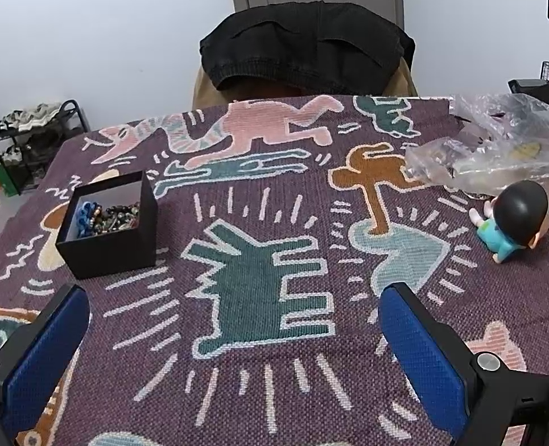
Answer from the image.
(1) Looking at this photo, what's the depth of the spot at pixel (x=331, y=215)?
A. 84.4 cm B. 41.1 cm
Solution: B. 41.1 cm
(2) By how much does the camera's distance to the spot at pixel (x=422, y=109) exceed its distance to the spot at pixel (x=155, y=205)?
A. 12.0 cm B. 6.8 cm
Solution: A. 12.0 cm
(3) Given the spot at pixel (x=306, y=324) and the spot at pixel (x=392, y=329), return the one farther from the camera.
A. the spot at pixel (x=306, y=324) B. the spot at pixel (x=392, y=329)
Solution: A. the spot at pixel (x=306, y=324)
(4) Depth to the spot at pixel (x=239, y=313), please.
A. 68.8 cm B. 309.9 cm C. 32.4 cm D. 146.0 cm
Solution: C. 32.4 cm
